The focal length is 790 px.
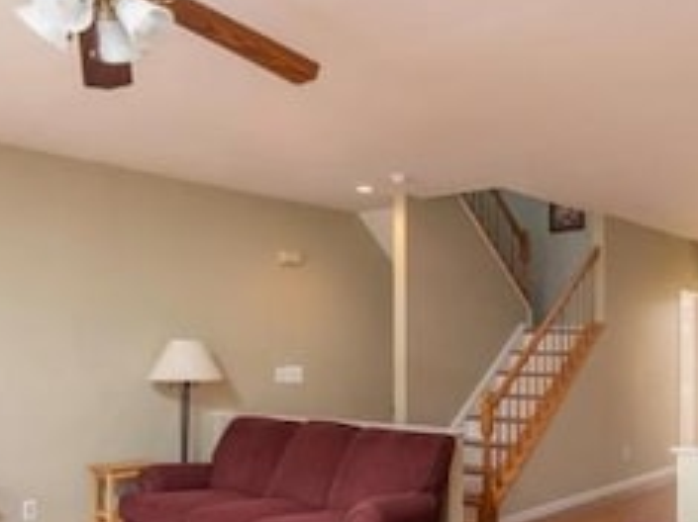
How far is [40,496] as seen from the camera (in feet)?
17.3

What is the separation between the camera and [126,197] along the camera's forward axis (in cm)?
579

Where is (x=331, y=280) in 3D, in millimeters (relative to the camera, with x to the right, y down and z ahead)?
(-87, 184, 6880)

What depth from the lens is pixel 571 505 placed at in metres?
6.09

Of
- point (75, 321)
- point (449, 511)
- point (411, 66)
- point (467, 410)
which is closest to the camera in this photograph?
point (411, 66)

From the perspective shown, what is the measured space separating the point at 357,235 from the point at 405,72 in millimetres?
3593

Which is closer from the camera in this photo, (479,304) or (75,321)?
(75,321)

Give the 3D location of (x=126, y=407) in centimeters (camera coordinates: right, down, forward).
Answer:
(-141, 101, 568)

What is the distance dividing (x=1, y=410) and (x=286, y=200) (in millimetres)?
2494

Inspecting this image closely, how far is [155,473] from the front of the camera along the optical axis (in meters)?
5.18

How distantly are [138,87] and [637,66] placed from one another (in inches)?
90.6

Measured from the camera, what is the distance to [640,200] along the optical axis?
590 centimetres

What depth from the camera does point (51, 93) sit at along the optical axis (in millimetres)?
4301

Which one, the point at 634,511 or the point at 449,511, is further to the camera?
the point at 634,511

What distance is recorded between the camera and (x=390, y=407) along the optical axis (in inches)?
286

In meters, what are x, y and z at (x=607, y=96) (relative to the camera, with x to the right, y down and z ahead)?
(1.23, -0.78, 3.65)

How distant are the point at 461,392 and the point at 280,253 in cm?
190

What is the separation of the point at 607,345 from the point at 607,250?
0.83 metres

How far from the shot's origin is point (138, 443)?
5.71 metres

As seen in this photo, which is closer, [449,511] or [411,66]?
[411,66]

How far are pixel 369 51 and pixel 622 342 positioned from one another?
14.4 ft

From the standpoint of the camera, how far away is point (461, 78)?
141 inches

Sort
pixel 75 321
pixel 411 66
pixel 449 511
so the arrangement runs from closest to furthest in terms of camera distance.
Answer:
pixel 411 66 < pixel 449 511 < pixel 75 321
